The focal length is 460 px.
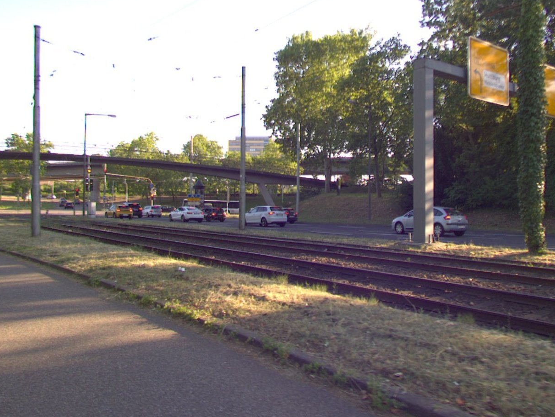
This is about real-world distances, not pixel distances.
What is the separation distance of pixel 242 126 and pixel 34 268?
44.8ft

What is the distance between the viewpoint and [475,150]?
112 feet

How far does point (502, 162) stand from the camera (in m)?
34.2

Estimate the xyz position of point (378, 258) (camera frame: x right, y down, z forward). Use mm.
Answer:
(2916, 1389, 13107)

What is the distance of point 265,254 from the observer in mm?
14287

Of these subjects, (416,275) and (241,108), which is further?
(241,108)

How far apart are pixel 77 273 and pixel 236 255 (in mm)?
4808

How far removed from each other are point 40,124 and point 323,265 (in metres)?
13.5

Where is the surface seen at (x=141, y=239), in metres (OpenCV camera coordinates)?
(-6.25, 1.38, 21.55)

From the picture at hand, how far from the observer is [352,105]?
42566 mm

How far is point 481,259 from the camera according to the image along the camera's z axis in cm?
1165

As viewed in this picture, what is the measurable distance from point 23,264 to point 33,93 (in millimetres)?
9108

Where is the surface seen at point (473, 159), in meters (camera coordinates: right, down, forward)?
(15.92, -3.82, 36.25)

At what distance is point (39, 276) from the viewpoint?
9997 millimetres

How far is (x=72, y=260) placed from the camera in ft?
36.7

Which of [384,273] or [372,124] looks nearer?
[384,273]

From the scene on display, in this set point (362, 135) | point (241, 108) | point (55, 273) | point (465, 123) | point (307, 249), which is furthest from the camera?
point (362, 135)

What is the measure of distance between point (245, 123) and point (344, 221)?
861 inches

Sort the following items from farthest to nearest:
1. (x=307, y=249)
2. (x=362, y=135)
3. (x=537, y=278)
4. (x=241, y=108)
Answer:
(x=362, y=135) > (x=241, y=108) > (x=307, y=249) > (x=537, y=278)

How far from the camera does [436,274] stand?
33.1 feet

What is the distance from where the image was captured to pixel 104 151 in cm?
5084

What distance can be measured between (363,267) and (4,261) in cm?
968

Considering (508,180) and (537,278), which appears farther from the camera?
(508,180)
